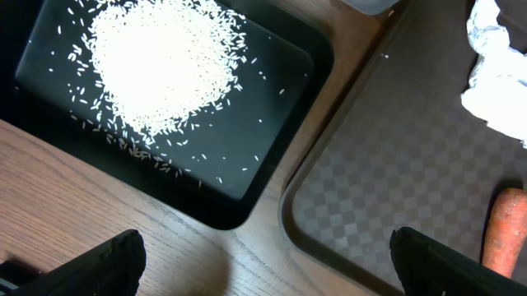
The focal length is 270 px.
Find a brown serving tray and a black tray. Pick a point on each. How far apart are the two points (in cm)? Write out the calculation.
Brown serving tray: pixel (387, 164), depth ≈ 26.0 cm
Black tray: pixel (283, 61), depth ≈ 24.9 cm
Gap in the image plane ≈ 14.1 cm
Depth gap = 26.0 - 24.9 = 1.1 cm
Straight-line distance = √(gap in the image plane² + depth gap²) = √(14.1² + 1.1²) = 14.1 cm
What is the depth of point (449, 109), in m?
0.253
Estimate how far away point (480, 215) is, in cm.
26.6
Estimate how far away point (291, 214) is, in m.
0.268
